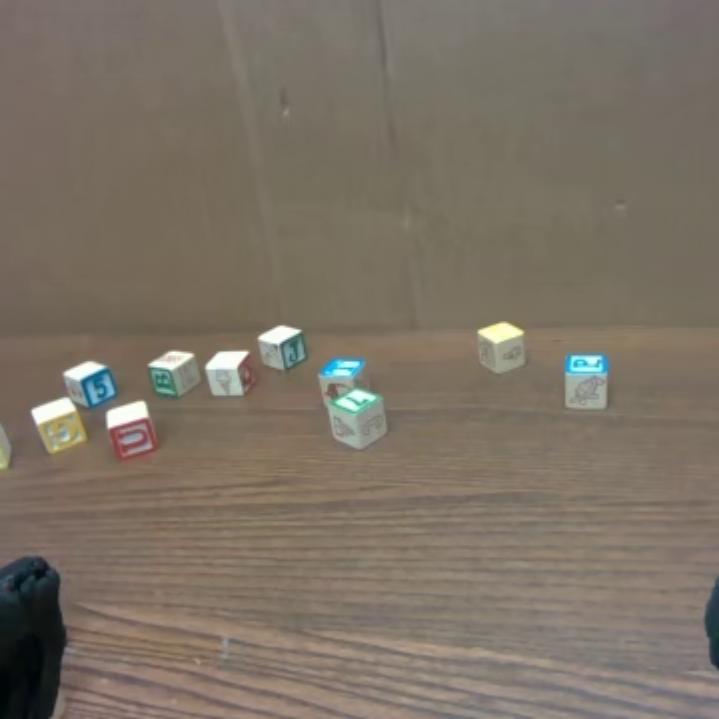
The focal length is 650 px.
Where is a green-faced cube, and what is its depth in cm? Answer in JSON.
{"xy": [358, 416], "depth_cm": 45.9}
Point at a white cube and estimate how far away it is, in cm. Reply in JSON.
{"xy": [230, 372], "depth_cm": 55.6}
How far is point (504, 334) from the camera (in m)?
0.538
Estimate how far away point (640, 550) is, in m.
0.347
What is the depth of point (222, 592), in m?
0.357
